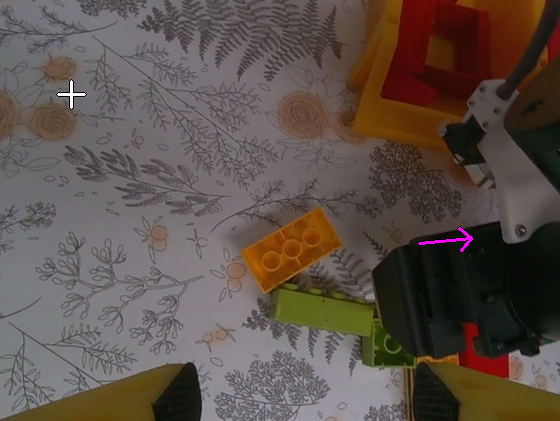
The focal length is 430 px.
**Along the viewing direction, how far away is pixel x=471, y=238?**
19.5 cm

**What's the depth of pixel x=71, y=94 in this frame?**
30.2 cm

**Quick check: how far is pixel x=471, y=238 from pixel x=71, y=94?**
27.4 cm

